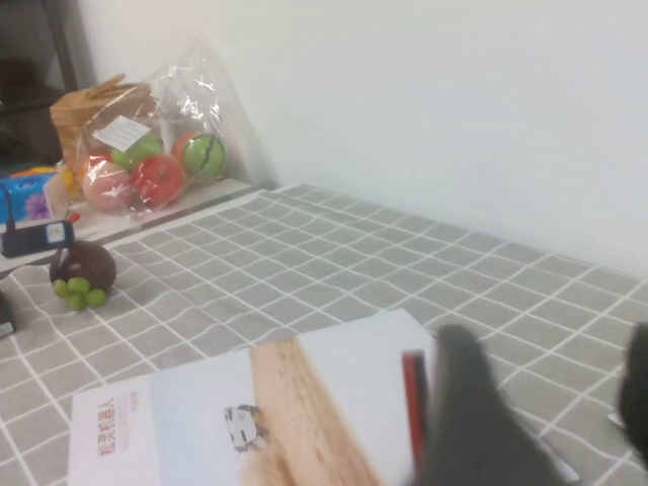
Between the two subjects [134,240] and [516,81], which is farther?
[134,240]

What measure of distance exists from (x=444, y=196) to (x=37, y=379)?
0.502 meters

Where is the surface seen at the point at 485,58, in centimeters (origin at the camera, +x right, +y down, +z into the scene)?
(18.2, -20.6, 66.0)

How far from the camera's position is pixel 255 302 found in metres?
0.614

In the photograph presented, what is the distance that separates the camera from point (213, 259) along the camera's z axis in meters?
0.732

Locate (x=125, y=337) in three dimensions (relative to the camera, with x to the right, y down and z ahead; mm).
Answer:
(-175, 81, 564)

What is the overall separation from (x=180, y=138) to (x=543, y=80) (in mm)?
635

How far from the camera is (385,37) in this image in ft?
2.498

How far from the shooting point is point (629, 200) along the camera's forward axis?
0.586 m

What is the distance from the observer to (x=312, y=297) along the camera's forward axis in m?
0.614

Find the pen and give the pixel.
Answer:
(413,396)

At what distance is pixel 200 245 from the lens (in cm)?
78.1

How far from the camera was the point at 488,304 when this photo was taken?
573 mm

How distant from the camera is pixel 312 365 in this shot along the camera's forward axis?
1.620 feet

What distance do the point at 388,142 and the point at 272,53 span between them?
0.260 metres

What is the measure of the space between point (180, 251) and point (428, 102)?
1.168 feet

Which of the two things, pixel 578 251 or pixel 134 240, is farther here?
pixel 134 240

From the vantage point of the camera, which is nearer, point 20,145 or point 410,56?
point 410,56
